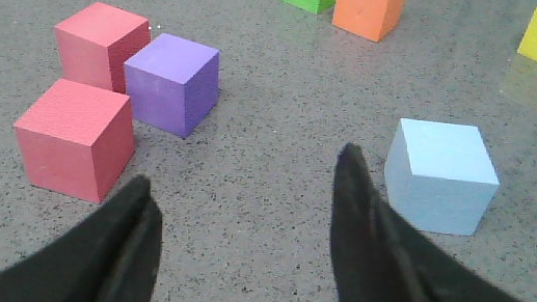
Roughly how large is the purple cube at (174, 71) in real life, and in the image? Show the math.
Physical size ≈ 8.2 cm
Edge pixels: (156, 126), (185, 39)
Size in the image = √((185 - 156)² + (126 - 39)²) = 92 px
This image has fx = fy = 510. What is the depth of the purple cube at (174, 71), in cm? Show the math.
Distance from the camera = focal length × physical size / size in the image = 510 × 8.2 / 92 = 45.5 cm
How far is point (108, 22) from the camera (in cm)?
47.7
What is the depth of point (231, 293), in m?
0.33
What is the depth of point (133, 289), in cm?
9.7
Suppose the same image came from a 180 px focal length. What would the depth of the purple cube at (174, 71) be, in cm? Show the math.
Distance from the camera = focal length × physical size / size in the image = 180 × 8.2 / 92 = 16.0 cm
